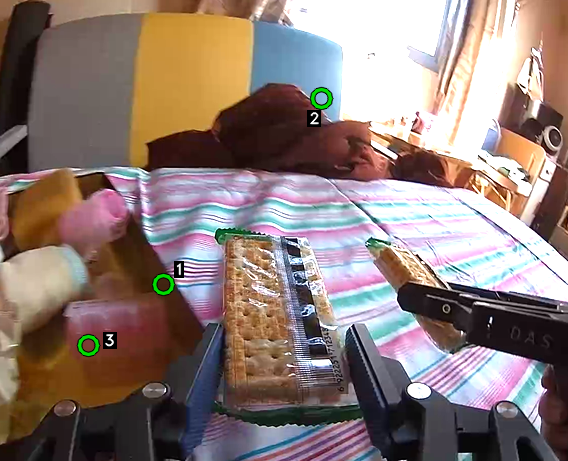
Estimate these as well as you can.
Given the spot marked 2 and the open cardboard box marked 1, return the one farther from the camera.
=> The spot marked 2
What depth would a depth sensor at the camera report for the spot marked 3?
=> Around 15.2 centimetres
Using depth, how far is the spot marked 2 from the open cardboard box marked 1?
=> Around 105.9 centimetres
